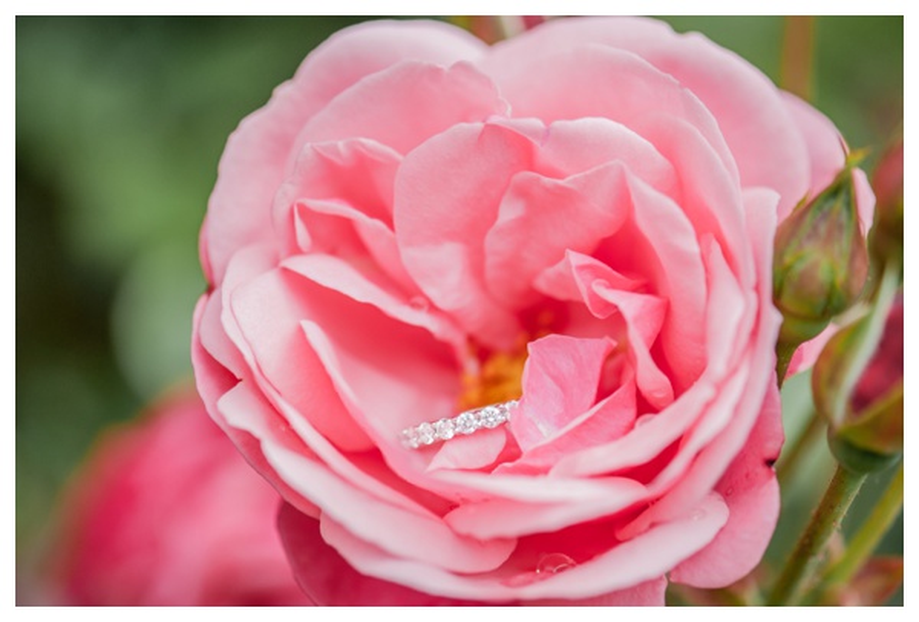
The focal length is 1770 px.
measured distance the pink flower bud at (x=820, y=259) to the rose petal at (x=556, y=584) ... 5.3 cm
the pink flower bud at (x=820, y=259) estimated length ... 2.4 cm
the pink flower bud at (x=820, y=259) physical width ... 1.2 cm
